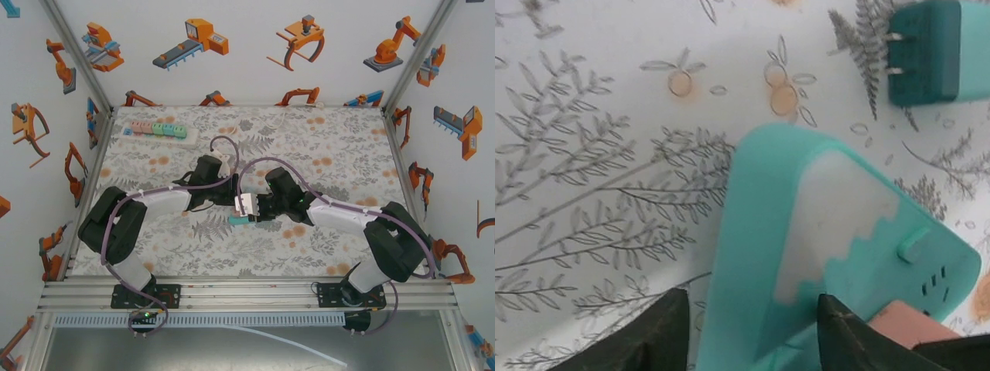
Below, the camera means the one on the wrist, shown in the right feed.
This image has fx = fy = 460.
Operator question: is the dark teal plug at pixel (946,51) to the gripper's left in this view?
no
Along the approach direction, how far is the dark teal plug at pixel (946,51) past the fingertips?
Still 0.094 m.
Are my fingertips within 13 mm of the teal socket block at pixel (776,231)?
no
